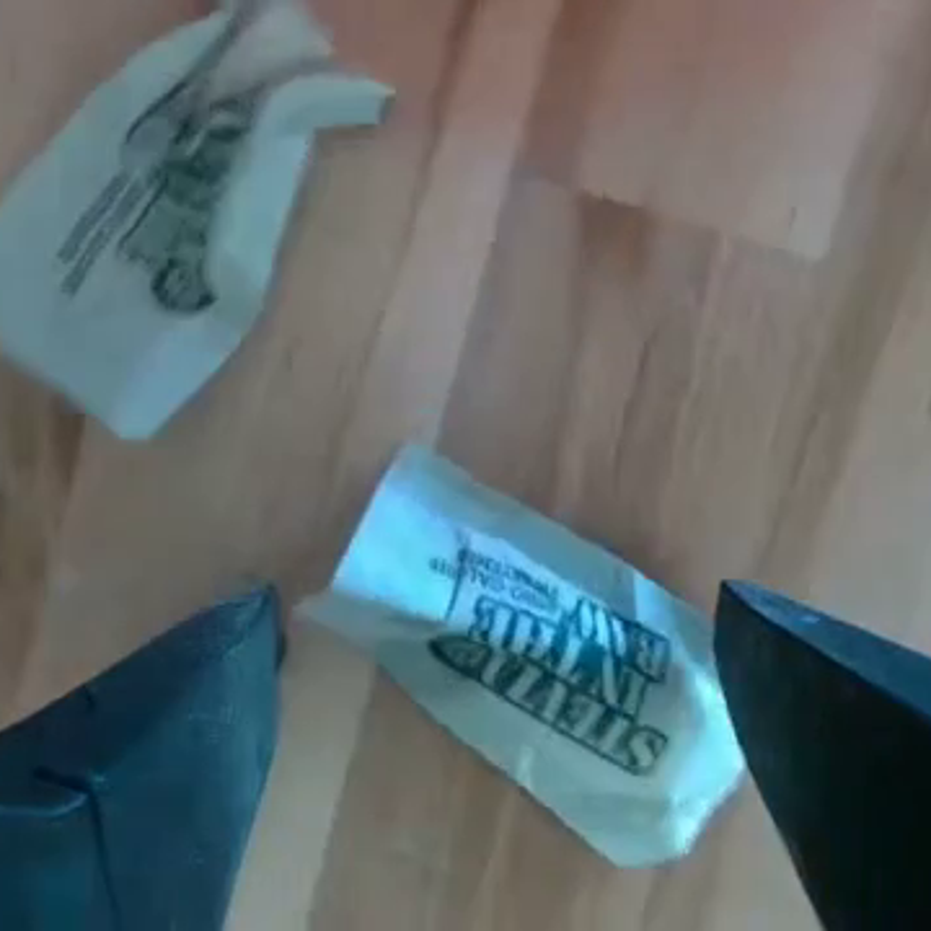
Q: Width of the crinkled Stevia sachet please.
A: around 0.03 m
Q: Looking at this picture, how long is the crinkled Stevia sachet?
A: around 0.06 m
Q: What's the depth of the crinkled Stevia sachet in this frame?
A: around 0.10 m
